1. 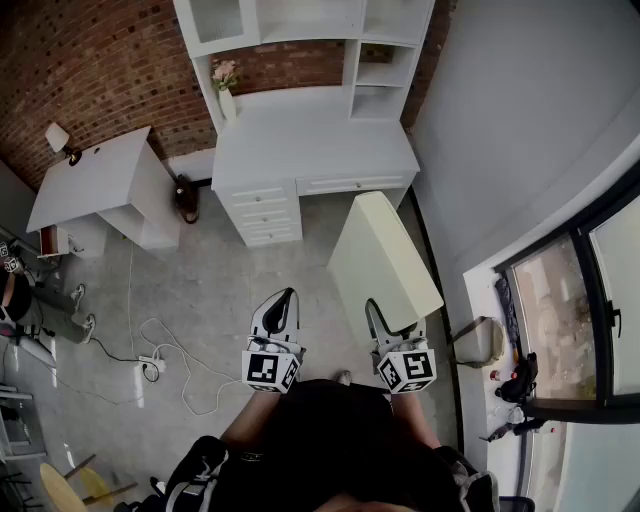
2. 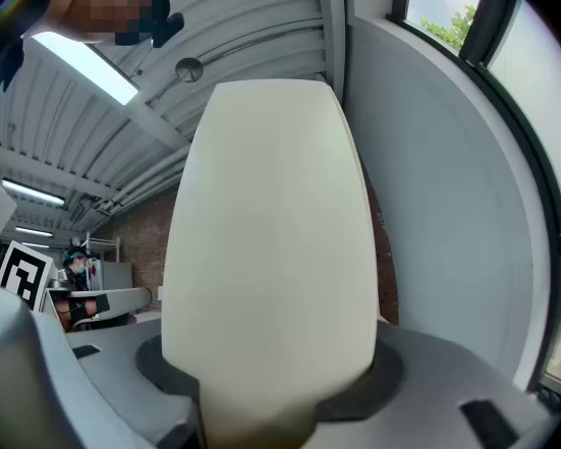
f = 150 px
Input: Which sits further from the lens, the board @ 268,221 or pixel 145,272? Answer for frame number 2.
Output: pixel 145,272
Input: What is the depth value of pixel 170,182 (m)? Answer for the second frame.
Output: 1.90 metres
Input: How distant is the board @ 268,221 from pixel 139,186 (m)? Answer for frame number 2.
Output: 2.71 metres
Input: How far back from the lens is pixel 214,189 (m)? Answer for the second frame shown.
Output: 0.07 metres
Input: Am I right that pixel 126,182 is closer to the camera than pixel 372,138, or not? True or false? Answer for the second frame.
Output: false
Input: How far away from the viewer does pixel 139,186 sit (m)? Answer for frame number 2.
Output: 1.72 metres
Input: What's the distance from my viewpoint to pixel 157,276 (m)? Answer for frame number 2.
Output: 1.67 metres
